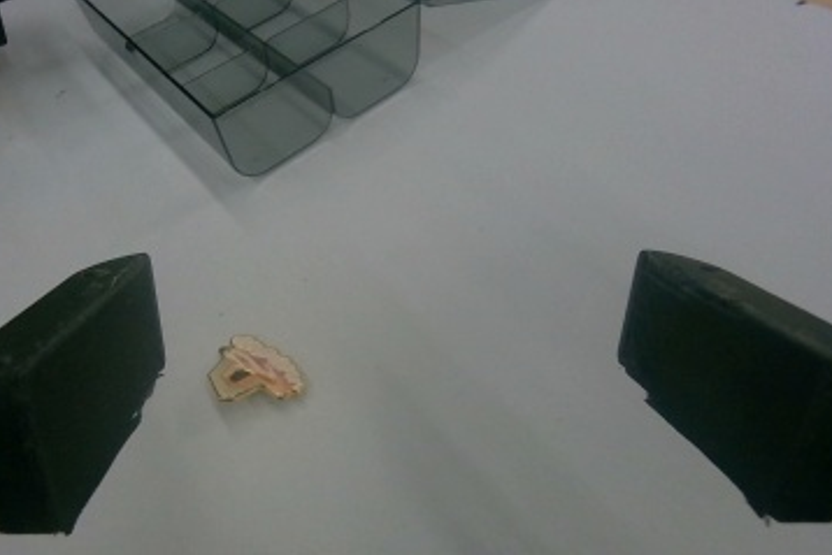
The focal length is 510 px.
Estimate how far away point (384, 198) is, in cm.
23.7
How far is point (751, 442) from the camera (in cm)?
6.9
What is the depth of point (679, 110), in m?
0.247
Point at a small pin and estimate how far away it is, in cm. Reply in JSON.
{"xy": [254, 372], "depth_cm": 18.8}
